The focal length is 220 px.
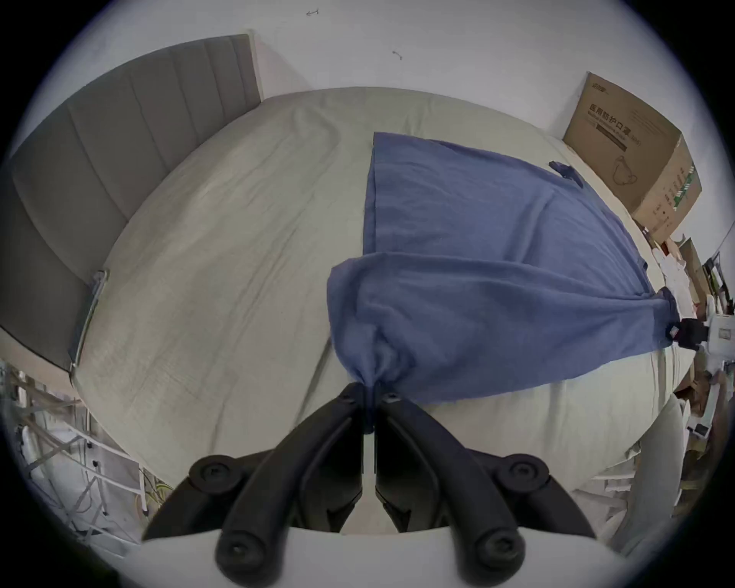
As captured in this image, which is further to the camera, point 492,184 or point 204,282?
point 492,184

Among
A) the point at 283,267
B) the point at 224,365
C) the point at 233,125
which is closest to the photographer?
the point at 224,365

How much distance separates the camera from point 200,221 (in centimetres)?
22.7

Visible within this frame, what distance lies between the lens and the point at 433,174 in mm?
248

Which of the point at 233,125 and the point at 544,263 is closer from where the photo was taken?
the point at 544,263

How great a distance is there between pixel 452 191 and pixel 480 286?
14.5 centimetres

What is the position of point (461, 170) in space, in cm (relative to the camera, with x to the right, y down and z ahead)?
(13.3, -17.5, 25.7)

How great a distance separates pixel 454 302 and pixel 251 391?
0.562ft

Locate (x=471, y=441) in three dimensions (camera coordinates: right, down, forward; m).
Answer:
(0.078, 0.110, 0.128)

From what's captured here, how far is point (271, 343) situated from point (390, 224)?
15.6 cm

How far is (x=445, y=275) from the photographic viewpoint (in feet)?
0.554

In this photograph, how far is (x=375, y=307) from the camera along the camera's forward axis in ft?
0.487

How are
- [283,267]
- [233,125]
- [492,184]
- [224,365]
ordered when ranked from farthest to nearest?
1. [233,125]
2. [492,184]
3. [283,267]
4. [224,365]

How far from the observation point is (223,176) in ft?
0.911

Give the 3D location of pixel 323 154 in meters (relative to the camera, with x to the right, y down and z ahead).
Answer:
(-0.069, -0.219, 0.290)

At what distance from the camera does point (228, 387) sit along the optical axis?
0.142 m

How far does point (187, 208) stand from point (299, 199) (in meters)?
0.199

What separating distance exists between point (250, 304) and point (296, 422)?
0.347ft

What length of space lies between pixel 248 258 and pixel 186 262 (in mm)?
93

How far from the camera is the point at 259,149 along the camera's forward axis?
31.7 centimetres

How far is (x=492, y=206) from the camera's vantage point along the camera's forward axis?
0.229m

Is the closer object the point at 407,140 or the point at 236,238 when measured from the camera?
the point at 236,238

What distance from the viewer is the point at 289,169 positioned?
0.271 metres
